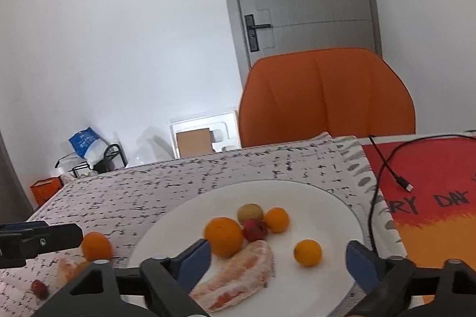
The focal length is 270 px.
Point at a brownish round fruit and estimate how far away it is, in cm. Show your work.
Pixel: (250, 212)
Endpoints: (237, 215), (262, 210)
Size in the image = sqrt((262 - 237)^2 + (215 - 210)^2) = 25 px
Physical size ≈ 2.7 cm
Distance = focal length * physical size / size in the image = 270 * 2.7 / 25 = 29.2 cm
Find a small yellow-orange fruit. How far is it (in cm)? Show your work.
Pixel: (308, 252)
Endpoints: (294, 253), (322, 253)
Size in the image = 322 - 294 = 28 px
Physical size ≈ 2.4 cm
Distance = focal length * physical size / size in the image = 270 * 2.4 / 28 = 23.1 cm
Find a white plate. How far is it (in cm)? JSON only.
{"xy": [317, 201], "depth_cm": 26.9}
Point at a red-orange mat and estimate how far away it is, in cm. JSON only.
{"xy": [470, 230], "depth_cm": 23.6}
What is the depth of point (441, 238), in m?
0.238
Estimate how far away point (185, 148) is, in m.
1.760
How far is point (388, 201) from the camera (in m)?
0.309
